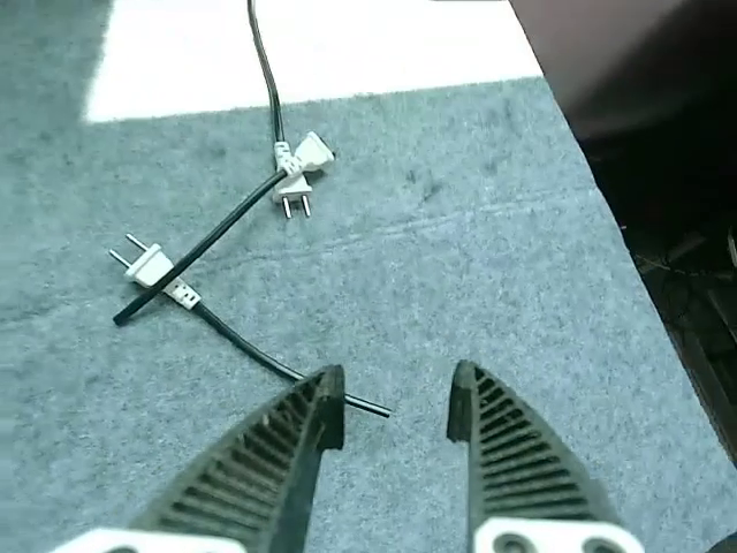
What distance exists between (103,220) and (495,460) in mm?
272

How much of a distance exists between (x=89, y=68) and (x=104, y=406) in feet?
0.65

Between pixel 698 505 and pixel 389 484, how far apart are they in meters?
0.25

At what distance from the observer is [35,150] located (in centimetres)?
28.7

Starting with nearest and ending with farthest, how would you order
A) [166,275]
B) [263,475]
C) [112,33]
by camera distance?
[263,475], [166,275], [112,33]

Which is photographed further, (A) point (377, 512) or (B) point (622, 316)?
(B) point (622, 316)

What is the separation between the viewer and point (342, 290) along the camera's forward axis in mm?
330

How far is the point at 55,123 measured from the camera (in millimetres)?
295

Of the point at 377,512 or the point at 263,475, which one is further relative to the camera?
the point at 377,512

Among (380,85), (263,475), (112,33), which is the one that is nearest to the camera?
(263,475)

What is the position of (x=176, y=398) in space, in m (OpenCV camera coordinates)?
(-0.111, 0.065, 0.280)

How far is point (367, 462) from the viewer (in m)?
0.31

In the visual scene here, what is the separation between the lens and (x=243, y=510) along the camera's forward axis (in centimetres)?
8.4

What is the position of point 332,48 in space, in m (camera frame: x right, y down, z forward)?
(-0.037, -0.165, 0.375)

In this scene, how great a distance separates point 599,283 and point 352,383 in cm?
21.6

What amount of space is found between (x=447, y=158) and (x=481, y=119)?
5.1 centimetres

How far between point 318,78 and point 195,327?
192 millimetres

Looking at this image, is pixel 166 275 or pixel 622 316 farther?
pixel 622 316

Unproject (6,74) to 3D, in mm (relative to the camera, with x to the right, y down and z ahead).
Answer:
(-213, -115, 292)

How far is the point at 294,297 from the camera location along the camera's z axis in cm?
31.7

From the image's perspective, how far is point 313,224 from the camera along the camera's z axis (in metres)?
0.33

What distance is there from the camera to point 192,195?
1.022 feet

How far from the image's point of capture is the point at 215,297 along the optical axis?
0.30 meters
